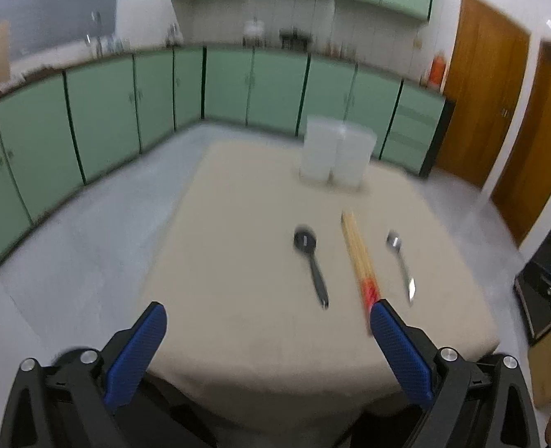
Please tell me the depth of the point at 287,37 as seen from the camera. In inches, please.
68.5 inches
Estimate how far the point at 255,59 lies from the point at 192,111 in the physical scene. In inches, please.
28.7 inches
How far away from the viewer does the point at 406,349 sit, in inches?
3.2 inches
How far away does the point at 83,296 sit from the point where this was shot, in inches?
28.8 inches
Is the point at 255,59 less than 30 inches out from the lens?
No
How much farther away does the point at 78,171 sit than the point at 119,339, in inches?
41.0 inches
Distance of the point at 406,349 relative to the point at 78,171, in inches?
64.2 inches
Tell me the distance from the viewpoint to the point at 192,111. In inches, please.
80.1 inches
